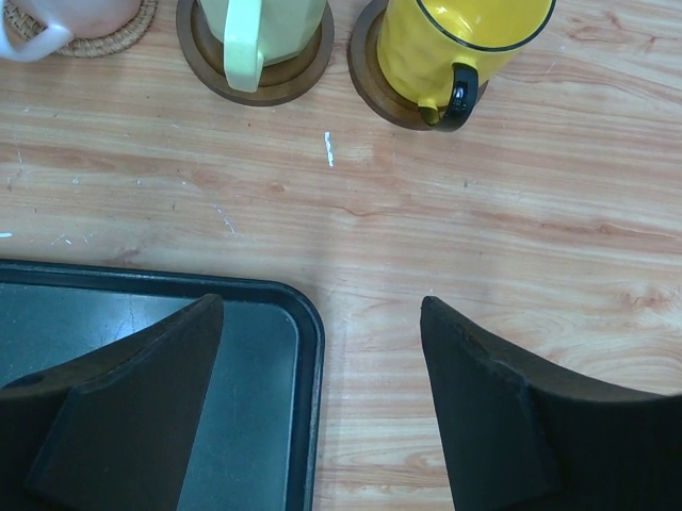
Along the viewing direction, how far away is the wooden table at [480, 245] (cm)? Answer in JSON. Answer: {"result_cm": 31.3}
Along the viewing direction, how far away is the black rectangular tray at [266, 351] (cm)? Answer in JSON. Answer: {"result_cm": 28.0}
Along the viewing direction, how far away is the point at [404, 45] (cm)? Answer in JSON. Answer: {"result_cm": 25.1}
Along the viewing direction, how far away is the point at [358, 278] (cm)? Answer in JSON. Answer: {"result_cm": 29.6}
Along the viewing direction, how far away is the point at [491, 353] (cm)? Answer in JSON. Answer: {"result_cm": 9.1}
